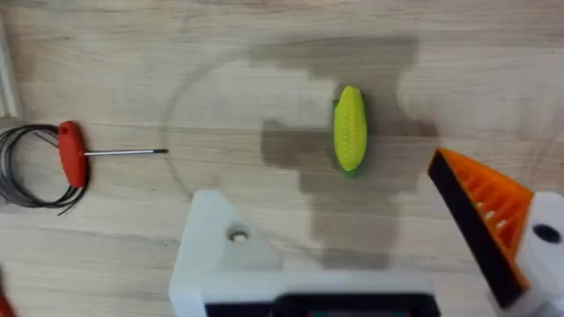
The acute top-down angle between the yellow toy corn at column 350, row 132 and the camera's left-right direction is 89°.
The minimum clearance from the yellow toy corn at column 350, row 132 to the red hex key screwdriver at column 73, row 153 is 19.5cm.
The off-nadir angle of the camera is 7°.
